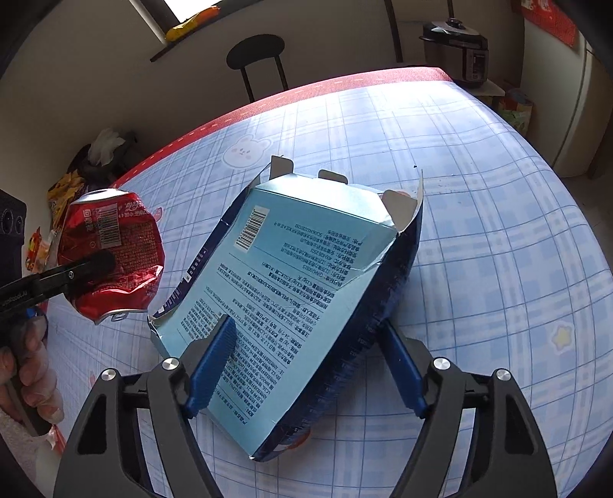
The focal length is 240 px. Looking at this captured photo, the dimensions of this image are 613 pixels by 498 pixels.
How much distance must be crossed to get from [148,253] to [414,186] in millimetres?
191

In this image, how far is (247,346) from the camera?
103 mm

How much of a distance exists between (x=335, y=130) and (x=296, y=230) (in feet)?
0.48

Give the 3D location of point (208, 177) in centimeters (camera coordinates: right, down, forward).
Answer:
(-10.9, -8.7, 24.0)

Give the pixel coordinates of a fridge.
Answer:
[583,95]

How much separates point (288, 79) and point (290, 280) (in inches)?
44.79

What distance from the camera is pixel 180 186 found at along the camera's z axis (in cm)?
25.7

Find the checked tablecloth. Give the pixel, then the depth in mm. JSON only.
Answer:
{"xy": [497, 230], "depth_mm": 115}

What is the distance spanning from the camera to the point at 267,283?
0.11 metres

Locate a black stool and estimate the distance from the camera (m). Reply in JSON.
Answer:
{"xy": [256, 58], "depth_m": 0.633}

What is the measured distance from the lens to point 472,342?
99 millimetres

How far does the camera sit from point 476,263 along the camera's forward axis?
4.53 inches

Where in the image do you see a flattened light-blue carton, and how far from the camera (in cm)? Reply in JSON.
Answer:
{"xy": [298, 275], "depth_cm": 10.5}

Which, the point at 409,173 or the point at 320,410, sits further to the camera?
the point at 409,173

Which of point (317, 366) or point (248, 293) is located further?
point (248, 293)

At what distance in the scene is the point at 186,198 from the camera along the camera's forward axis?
23.9 centimetres

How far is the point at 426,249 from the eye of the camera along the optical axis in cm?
13.1

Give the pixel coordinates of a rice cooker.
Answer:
(459, 53)

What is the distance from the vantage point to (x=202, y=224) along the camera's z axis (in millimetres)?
208

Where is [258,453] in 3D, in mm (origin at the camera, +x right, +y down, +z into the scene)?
(-21, 90, 77)

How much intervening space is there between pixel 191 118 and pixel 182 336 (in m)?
1.22

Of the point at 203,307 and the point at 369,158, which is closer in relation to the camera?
the point at 203,307
